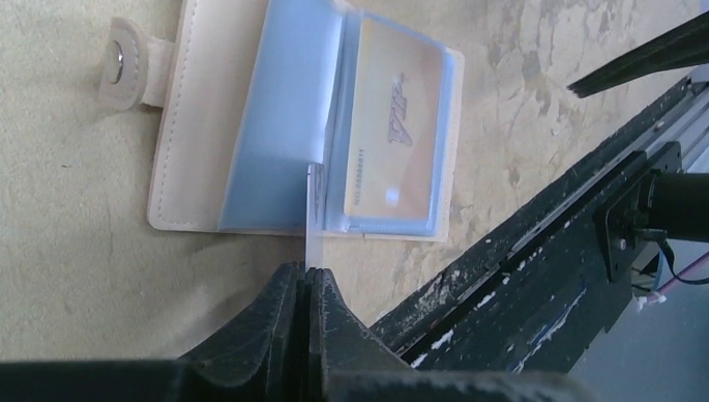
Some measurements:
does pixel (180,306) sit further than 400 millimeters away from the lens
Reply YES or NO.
NO
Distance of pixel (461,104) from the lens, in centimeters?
26.2 centimeters from the camera.
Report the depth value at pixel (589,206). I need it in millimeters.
376 millimeters from the camera.
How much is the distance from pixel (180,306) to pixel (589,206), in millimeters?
Close to 338 millimeters.
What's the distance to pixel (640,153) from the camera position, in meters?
Around 0.451 meters.
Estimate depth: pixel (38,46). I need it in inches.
Around 5.0 inches.
